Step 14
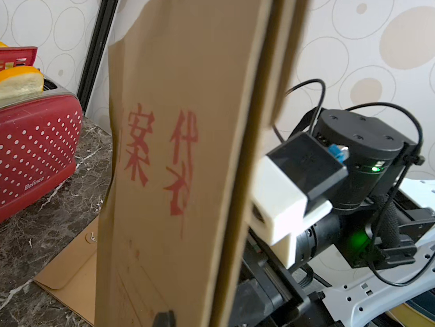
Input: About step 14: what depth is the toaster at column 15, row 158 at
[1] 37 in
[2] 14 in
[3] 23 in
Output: 2
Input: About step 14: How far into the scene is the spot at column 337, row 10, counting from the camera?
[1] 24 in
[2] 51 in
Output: 1
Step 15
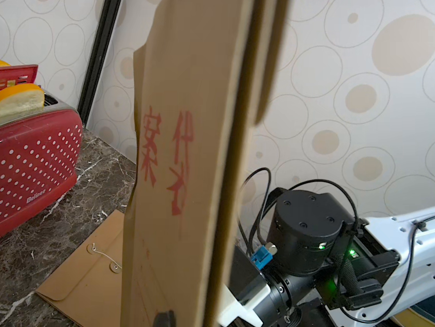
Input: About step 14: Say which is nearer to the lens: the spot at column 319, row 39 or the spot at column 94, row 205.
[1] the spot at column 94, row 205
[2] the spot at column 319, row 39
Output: 1
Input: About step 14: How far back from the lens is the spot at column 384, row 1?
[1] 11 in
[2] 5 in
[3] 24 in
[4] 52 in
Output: 3
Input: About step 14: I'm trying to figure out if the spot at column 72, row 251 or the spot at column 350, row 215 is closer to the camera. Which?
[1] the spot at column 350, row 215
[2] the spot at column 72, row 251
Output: 1
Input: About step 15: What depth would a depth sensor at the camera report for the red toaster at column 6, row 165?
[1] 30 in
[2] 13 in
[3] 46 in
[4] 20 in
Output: 2
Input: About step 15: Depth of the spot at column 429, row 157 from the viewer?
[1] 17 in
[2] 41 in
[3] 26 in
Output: 3
